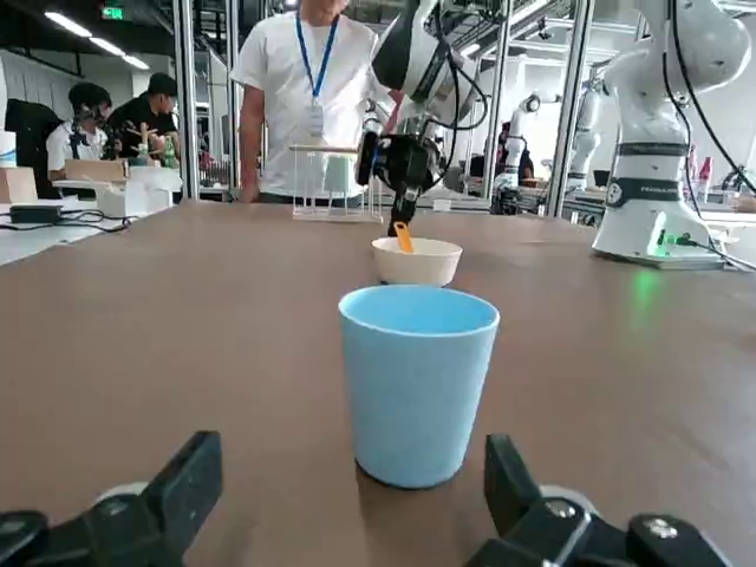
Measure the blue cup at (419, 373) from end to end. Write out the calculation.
Real span ≈ 10.2 cm
Edges: (419, 286), (419, 488)
Apparent span = 488 − 286 = 202 px
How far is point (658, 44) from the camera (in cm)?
72.6
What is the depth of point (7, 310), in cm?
42.4
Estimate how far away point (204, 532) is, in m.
0.189
